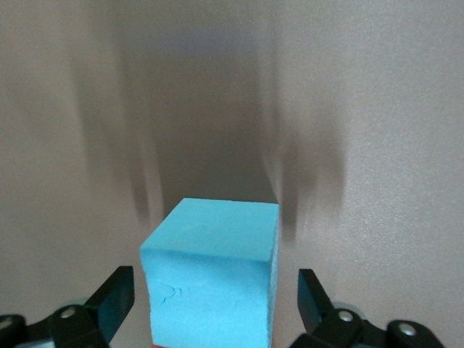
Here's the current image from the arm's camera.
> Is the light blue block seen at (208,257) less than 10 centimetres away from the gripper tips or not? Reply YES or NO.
YES
